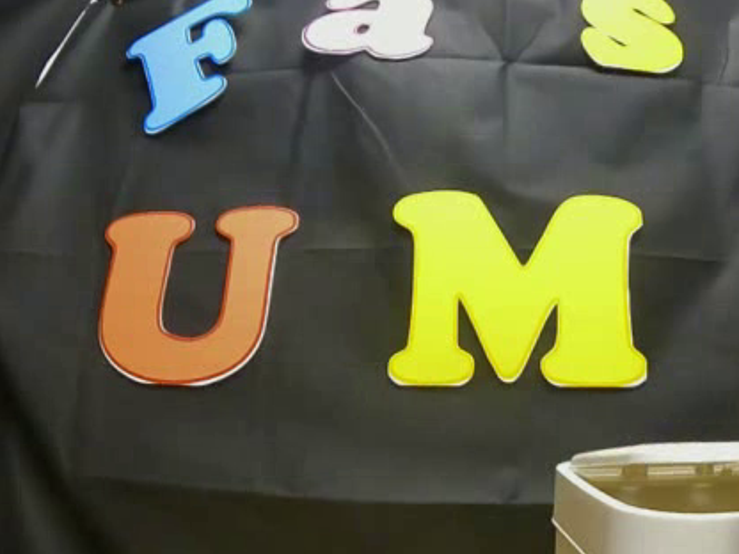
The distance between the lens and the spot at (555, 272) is 26.2 in.
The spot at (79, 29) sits 35.8 in from the camera.
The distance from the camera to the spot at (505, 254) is 26.9 in.
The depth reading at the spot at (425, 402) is 25.1 in.
